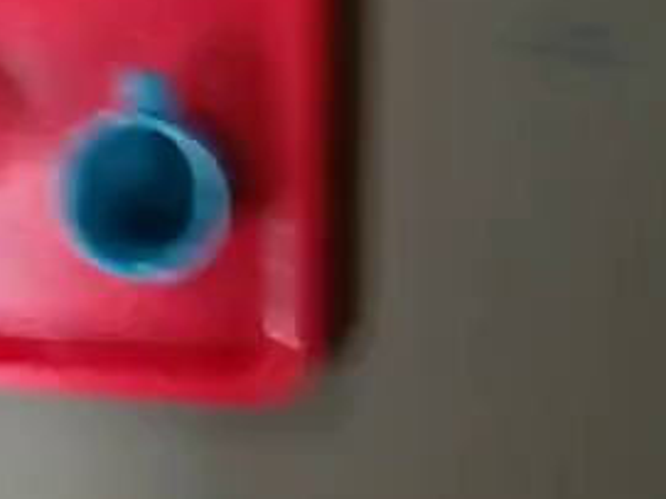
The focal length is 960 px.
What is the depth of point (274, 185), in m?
0.48
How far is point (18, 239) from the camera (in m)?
0.52
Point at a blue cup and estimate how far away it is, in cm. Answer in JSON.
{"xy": [148, 197], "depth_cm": 49.1}
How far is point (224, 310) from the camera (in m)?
0.51
